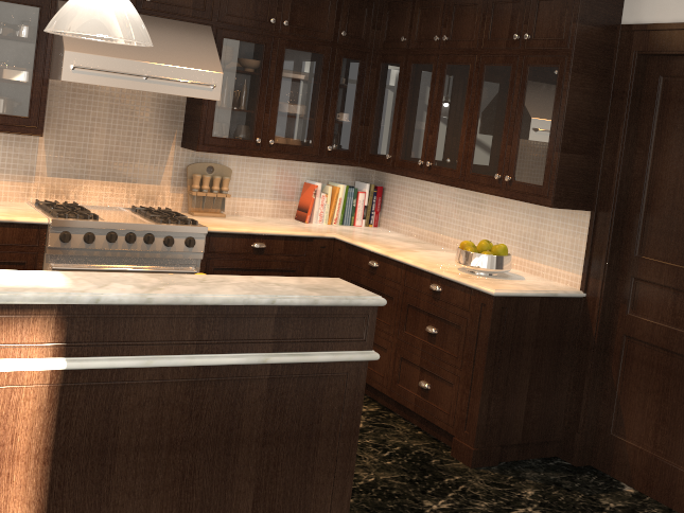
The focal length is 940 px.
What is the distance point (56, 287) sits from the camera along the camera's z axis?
2.67m

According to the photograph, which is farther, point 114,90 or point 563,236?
point 114,90

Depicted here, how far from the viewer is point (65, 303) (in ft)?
8.60

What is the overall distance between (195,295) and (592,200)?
109 inches

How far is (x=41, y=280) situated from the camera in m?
2.74

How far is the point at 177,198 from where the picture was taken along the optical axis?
6.20 metres

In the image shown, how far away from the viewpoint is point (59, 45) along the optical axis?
5.20 metres

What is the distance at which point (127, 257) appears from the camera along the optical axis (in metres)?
5.48

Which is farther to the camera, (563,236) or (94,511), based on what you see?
(563,236)

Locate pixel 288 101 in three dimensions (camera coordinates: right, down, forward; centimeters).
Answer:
(-35, -103, 613)

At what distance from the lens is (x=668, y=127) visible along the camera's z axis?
4622 mm

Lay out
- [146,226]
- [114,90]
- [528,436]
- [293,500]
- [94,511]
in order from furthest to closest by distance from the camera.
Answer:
[114,90] → [146,226] → [528,436] → [293,500] → [94,511]

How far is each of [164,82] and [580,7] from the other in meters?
2.38

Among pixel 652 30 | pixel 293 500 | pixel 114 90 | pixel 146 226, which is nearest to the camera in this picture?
pixel 293 500

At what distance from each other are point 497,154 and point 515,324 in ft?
3.27

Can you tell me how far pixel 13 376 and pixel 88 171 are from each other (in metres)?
3.46

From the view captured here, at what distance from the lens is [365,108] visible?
6.41m

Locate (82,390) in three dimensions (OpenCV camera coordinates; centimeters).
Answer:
(-73, 37, 272)

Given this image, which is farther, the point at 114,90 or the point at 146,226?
the point at 114,90

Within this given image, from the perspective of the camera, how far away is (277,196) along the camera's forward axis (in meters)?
6.55

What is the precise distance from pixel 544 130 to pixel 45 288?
2997 millimetres

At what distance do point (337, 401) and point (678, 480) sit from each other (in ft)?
7.29

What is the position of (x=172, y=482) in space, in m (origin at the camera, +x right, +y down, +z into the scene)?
(-0.51, 0.67, 2.91)
